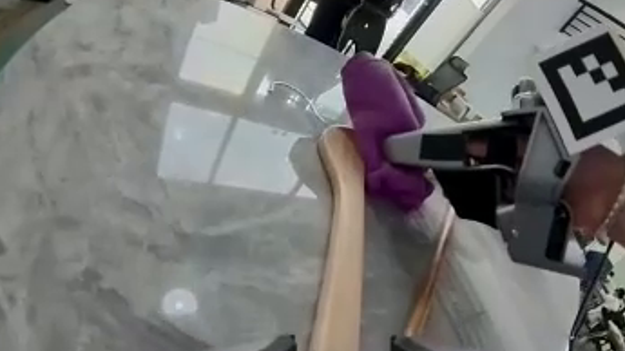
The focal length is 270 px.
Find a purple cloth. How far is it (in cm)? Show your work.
Position in the image: (379, 100)
Opposite edges: (356, 139), (423, 123)
Size in pixels = √((423 − 356)² + (139 − 123)²) = 69 px
Physical size ≈ 6.2 cm
Distance from the camera = focal length × physical size ÷ size in pixels = 270 × 6.2 ÷ 69 = 24.3 cm
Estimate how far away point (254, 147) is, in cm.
18.3
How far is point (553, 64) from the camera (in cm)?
12.1
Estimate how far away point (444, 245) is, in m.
0.241
